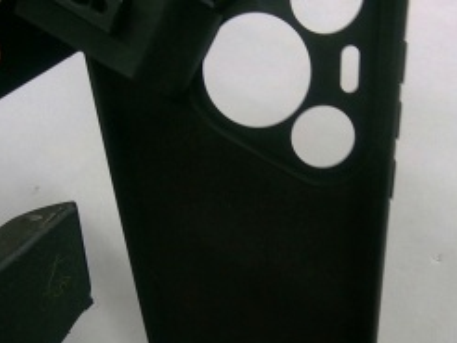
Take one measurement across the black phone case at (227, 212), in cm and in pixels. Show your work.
True size ≈ 7.7 cm
Edges: (120, 208), (387, 220)
Size in the image = √((387 − 120)² + (220 − 208)²) = 267 px
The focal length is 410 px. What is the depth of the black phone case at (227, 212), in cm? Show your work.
Distance from the camera = focal length × true size ÷ size in the image = 410 × 7.7 ÷ 267 = 11.8 cm
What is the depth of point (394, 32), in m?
0.091
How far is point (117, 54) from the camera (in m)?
0.091
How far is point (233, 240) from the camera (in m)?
0.120
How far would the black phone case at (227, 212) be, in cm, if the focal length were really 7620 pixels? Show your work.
Distance from the camera = focal length × true size ÷ size in the image = 7620 × 7.7 ÷ 267 = 219.8 cm
